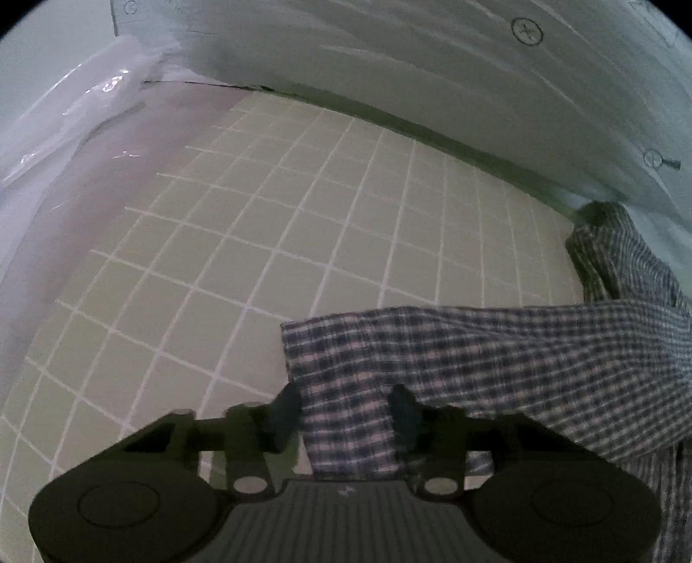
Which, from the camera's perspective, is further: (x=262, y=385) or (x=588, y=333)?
(x=588, y=333)

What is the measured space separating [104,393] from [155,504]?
0.13 m

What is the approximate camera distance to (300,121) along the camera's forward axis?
32.1 cm

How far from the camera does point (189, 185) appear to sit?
23.1cm

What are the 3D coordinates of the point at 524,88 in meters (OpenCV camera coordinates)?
(0.181, -0.216, 0.222)

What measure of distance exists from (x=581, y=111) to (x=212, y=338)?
38.3 cm

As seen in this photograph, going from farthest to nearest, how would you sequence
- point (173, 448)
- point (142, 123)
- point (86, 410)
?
1. point (142, 123)
2. point (86, 410)
3. point (173, 448)

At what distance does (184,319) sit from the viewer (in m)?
0.17

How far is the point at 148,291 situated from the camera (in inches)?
6.87

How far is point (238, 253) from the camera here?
204 mm

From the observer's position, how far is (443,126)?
0.32m

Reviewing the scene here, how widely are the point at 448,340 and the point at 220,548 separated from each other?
160 millimetres

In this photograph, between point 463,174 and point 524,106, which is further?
point 463,174

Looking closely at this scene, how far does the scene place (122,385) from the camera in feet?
0.46

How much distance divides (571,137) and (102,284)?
44.7 centimetres

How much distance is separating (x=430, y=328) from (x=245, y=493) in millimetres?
142

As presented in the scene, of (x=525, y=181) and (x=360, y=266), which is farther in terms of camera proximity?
(x=525, y=181)

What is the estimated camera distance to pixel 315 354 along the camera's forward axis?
153 mm

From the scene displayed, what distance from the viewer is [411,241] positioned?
246 millimetres

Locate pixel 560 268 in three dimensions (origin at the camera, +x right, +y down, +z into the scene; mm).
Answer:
(234, -41, 283)

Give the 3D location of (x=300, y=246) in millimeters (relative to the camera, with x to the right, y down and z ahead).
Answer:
(-29, -42, 219)

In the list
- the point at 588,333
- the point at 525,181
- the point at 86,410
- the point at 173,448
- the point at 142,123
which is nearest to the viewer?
the point at 173,448

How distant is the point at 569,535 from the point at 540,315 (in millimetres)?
214
